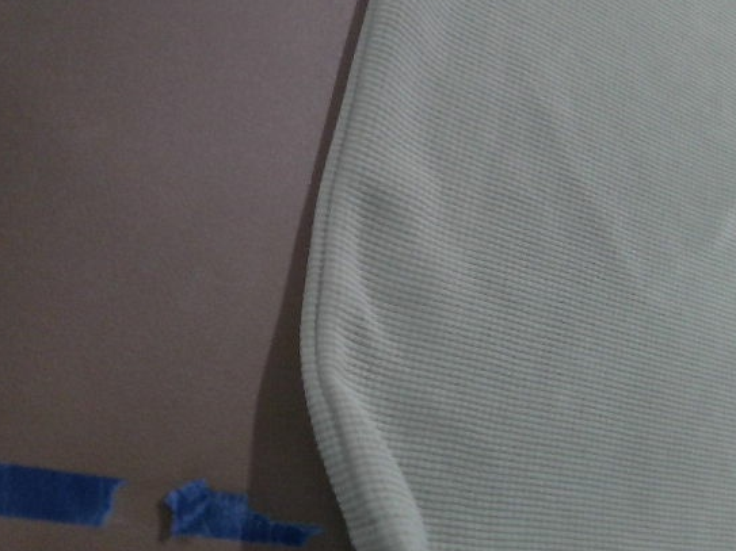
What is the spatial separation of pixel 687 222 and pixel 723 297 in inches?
1.19

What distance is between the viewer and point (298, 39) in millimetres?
165

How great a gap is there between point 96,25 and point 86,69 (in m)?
0.011

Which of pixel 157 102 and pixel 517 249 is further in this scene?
pixel 517 249

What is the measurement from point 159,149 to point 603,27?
6.20 inches

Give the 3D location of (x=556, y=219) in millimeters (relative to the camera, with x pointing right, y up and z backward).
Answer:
(58, 17, -196)

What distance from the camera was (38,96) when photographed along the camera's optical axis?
0.444ft

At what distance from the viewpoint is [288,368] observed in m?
0.154

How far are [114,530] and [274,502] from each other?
0.116ft

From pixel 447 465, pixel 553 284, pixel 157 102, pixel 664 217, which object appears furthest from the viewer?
pixel 664 217

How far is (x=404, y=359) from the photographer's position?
0.166 metres

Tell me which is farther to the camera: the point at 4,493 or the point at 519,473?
the point at 519,473

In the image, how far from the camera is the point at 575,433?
19.0cm

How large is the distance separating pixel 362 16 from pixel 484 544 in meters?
0.148

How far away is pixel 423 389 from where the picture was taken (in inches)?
6.58

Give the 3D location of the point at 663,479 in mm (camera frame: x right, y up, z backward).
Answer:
(94, -65, -204)

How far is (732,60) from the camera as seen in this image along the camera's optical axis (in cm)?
24.6

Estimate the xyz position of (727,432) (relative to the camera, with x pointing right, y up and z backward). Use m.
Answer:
(0.124, -0.054, -0.220)

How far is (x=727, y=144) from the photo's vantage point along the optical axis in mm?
238

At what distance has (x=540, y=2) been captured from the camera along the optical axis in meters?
0.204

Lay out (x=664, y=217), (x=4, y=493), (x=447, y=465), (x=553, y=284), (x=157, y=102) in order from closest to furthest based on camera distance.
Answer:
(x=4, y=493) < (x=157, y=102) < (x=447, y=465) < (x=553, y=284) < (x=664, y=217)

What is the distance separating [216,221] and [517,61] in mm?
109

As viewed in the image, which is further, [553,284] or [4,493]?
[553,284]
